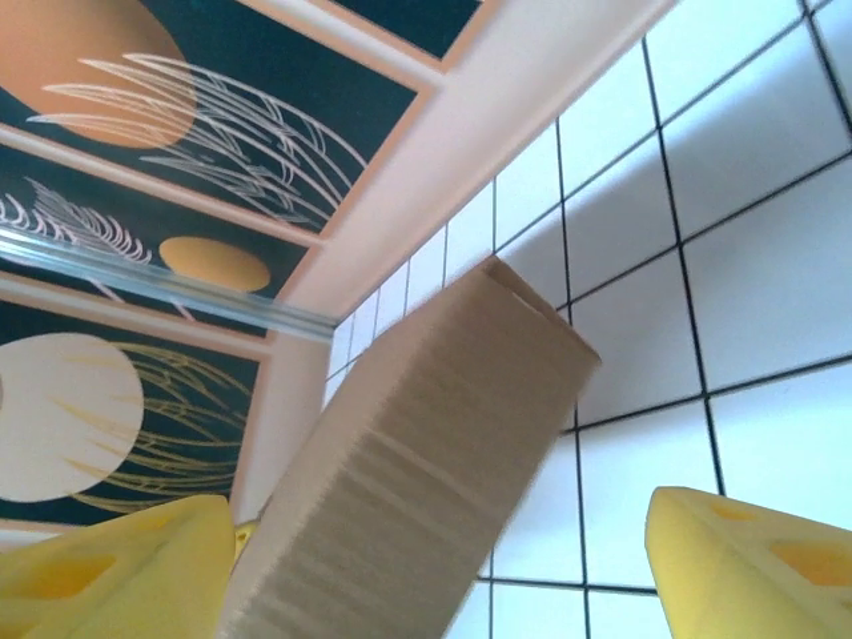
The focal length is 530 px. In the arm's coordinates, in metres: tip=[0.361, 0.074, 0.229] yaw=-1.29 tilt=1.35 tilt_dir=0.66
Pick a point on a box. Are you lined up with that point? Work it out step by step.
Box: pixel (426, 451)
Where the gripper would land, going straight down: right of the image
Error right in the image: about -0.045 m
Error up in the image: about 0.037 m
Image right, in the arm's axes = (cos(yaw), sin(yaw)) = (cos(-1.29), sin(-1.29)) = (0.277, -0.961)
Image up, in the arm's axes = (-sin(yaw), cos(yaw)) = (0.961, 0.277)
Move = error right * image right + error up * image up = -0.045 * (0.277, -0.961) + 0.037 * (0.961, 0.277) = (0.023, 0.053) m
Goal = tip + move = (0.361, 0.074) + (0.023, 0.053) = (0.384, 0.127) m
Distance to move = sqrt(0.023^2 + 0.053^2) = 0.058 m
Lined up (within 0.02 m)? 0.058 >= 0.02, so no
